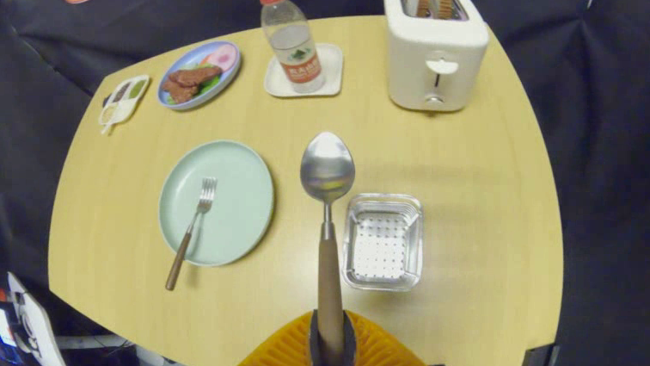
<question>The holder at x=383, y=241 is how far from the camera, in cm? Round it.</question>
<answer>About 33 cm.</answer>
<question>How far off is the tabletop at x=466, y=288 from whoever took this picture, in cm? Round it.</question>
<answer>Close to 30 cm.</answer>
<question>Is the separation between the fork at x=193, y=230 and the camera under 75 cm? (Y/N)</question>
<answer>Y</answer>
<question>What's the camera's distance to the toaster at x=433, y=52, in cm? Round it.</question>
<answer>Somewhere near 28 cm.</answer>
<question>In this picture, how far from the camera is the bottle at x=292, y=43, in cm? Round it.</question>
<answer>About 33 cm.</answer>
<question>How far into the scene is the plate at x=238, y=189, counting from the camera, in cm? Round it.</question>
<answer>It's roughly 40 cm from the lens.</answer>
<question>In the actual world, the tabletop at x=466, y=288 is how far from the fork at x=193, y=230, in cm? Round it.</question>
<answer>roughly 40 cm</answer>
